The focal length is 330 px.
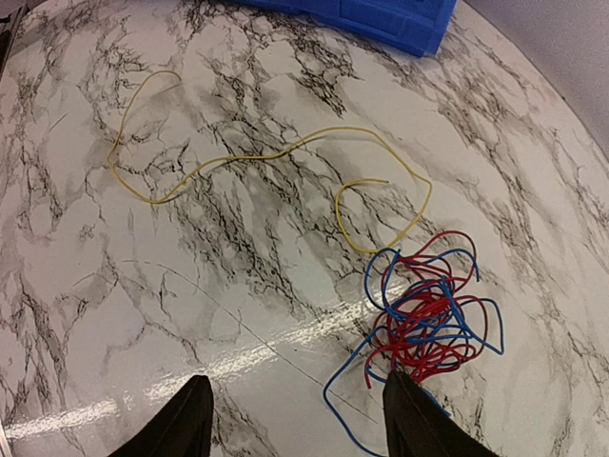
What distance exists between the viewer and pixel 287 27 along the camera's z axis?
32.6cm

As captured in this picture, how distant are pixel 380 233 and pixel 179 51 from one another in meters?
0.282

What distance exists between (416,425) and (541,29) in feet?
1.677

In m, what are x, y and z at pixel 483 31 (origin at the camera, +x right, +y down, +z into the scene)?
(0.261, -0.271, 0.351)

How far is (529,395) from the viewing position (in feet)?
0.612

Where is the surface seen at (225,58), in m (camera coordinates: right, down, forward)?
(-0.074, -0.172, 0.303)

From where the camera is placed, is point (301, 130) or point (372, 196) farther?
point (301, 130)

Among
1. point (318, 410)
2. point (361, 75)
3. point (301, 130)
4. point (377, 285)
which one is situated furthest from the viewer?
point (361, 75)

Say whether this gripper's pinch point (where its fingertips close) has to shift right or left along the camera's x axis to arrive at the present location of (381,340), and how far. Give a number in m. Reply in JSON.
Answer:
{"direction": "right", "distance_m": 0.055}

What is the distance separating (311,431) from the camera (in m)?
0.182

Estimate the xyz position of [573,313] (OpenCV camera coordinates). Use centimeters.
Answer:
(24.3, 7.7, 21.0)

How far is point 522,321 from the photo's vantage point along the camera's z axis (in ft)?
0.686

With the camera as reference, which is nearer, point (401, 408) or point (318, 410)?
point (401, 408)

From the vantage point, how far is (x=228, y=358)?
19.9cm

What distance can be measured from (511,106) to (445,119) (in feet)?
0.340

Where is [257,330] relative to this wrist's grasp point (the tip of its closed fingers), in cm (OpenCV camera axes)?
(-2.7, 1.7, 11.3)

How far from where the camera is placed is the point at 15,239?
0.223 m

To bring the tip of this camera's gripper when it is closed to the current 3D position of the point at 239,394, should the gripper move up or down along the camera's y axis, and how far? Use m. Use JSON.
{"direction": "down", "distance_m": 0.056}

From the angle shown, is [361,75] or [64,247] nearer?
[64,247]

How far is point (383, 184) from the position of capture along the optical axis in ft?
0.819

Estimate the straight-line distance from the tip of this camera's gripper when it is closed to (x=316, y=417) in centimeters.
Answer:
11.7

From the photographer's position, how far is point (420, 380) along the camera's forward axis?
0.189 metres

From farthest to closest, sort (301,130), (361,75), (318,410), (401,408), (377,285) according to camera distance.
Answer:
(361,75) > (301,130) > (377,285) > (318,410) > (401,408)

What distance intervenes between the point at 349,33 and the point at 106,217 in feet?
1.023

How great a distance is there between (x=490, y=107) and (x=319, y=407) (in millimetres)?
325

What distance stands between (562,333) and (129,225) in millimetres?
367

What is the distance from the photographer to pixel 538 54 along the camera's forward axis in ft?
1.113
